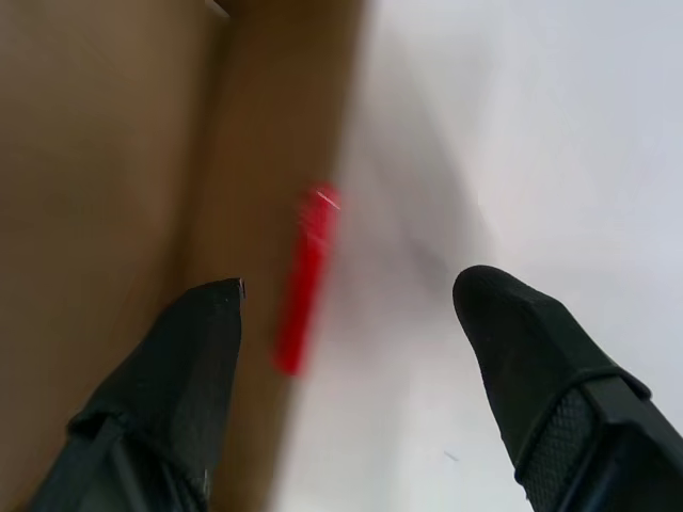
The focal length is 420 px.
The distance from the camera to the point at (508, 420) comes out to 7 cm.
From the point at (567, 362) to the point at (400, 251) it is 7 cm.
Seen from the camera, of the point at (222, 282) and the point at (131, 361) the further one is the point at (222, 282).
